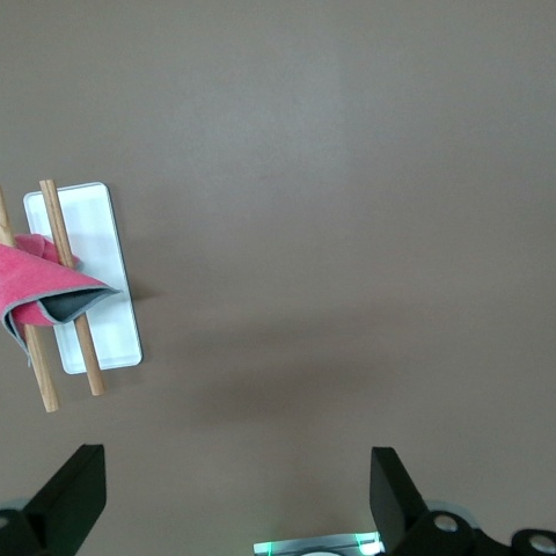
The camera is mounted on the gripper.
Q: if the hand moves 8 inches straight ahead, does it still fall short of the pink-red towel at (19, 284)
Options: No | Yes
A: Yes
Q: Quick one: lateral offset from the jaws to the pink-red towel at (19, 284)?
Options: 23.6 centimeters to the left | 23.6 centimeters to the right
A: 23.6 centimeters to the left
